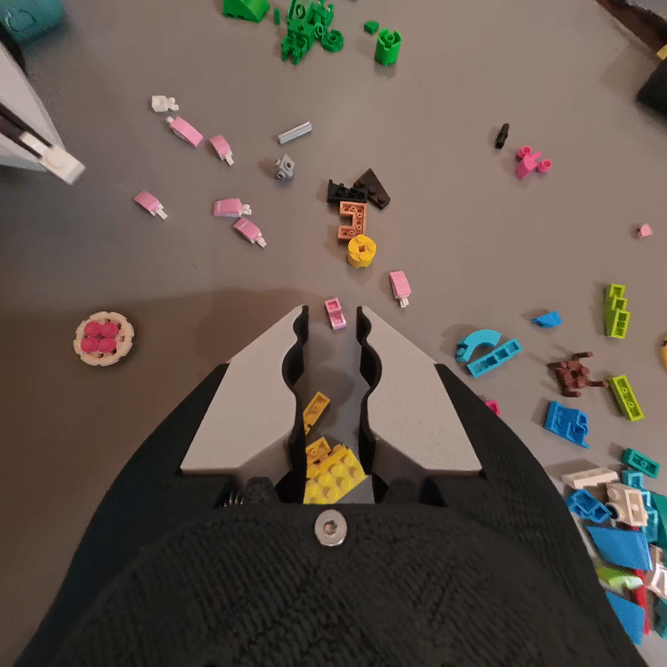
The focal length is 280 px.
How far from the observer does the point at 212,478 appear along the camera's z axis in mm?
62

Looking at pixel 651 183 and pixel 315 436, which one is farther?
pixel 651 183

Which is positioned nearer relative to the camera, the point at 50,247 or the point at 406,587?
the point at 406,587

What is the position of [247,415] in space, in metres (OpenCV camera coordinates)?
(-0.023, 0.022, 0.077)

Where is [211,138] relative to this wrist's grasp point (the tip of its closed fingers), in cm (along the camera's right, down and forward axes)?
(-7.7, -11.1, 2.5)

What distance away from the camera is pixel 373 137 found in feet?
0.604

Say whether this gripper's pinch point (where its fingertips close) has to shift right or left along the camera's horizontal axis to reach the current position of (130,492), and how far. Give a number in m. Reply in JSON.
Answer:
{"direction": "left", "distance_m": 0.043}

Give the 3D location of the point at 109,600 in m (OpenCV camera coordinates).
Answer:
(-0.034, 0.040, 0.042)

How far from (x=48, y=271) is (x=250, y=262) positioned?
112 millimetres

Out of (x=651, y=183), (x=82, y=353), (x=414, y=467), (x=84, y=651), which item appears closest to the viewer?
(x=84, y=651)

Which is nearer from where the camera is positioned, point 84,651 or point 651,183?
point 84,651

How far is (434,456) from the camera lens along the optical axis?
0.216 ft

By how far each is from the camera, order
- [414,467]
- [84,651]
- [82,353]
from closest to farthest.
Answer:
[84,651] → [414,467] → [82,353]

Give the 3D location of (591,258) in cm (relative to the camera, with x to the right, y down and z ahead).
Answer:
(16.2, -4.7, 17.6)

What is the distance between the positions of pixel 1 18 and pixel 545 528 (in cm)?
34.5

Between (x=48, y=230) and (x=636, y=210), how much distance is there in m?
0.364

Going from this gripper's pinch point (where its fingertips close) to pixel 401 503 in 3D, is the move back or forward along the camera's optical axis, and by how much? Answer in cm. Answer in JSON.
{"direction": "back", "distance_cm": 9.6}

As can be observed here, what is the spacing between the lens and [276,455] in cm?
6.9

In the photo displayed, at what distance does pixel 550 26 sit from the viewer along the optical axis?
208 mm

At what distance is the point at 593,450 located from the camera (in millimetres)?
154

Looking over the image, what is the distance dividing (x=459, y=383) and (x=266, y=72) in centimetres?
23.3

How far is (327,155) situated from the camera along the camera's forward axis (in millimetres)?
180

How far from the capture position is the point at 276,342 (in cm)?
10.6

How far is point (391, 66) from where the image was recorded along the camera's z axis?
0.195 m

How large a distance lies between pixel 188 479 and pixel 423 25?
1.010ft

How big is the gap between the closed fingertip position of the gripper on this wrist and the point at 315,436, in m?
0.069

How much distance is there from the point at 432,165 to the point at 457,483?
190mm
